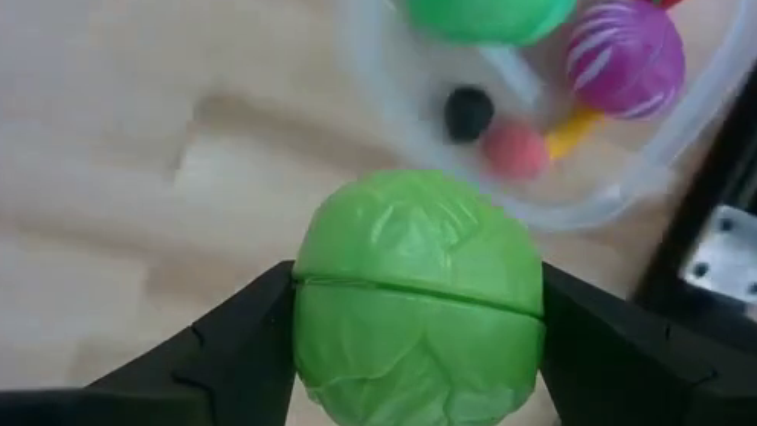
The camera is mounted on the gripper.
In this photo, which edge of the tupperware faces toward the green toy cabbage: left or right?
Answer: Left
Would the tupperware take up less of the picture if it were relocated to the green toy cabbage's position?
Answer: No
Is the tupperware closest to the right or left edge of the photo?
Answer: Right
